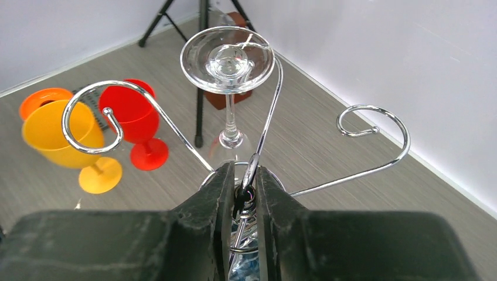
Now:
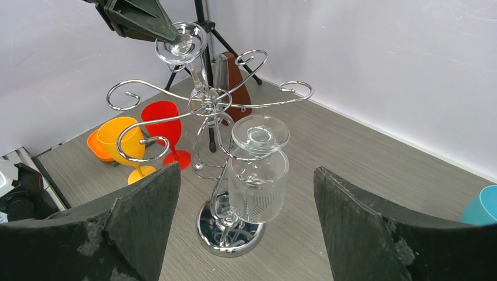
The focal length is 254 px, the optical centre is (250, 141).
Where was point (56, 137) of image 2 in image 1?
out of view
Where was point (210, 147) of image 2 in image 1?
[195, 141]
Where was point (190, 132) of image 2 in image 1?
[170, 113]
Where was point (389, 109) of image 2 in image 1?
[419, 124]
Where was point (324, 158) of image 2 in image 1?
[334, 174]
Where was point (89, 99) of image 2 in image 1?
[25, 41]
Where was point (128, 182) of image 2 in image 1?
[80, 180]
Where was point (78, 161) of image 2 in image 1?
[6, 136]
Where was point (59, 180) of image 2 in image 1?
out of view
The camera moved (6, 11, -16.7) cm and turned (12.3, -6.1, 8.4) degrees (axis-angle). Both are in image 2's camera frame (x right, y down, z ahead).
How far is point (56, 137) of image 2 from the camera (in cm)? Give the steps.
Match in image 1: out of view, so can't triangulate
Depth ≈ 78.2 cm
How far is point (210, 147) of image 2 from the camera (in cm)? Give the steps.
Match in image 1: (195, 141)
Lens distortion: small
With the camera's turn undone = (195, 141) rotated by (-12.3, 6.1, -8.4) degrees = (226, 202)
Disparity in y = 202 - 147 = 55 px
Pixels from centre = 202 - 141 = 61 px
Depth = (focal length * move down - pixels from centre * move ahead) / disparity = (254 * 11 - 61 * (-16.7)) / 55 = (2794 - (-1018.7)) / 55 = 3812.7 / 55 = 69.3 cm
